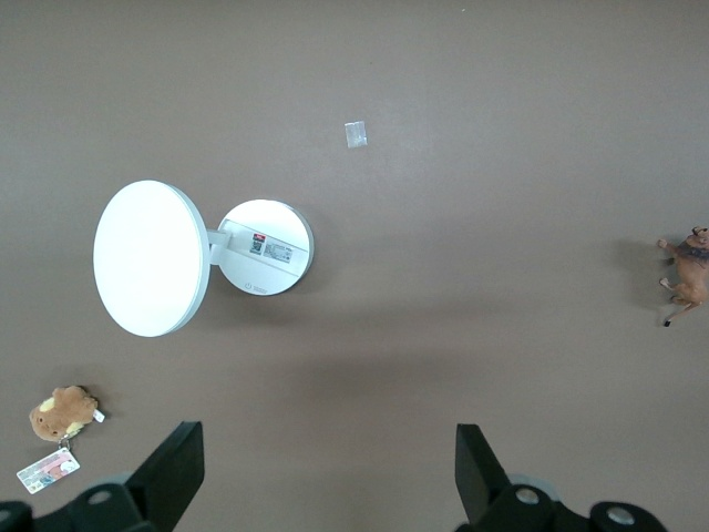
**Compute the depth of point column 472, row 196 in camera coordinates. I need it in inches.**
21.1 inches

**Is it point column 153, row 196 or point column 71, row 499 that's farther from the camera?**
point column 71, row 499

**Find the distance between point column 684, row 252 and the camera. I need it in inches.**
20.1 inches

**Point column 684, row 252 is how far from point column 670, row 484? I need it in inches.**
12.5 inches

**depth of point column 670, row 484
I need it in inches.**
22.5 inches

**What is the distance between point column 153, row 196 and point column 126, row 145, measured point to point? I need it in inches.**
11.4 inches

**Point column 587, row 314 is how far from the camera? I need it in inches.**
21.6 inches

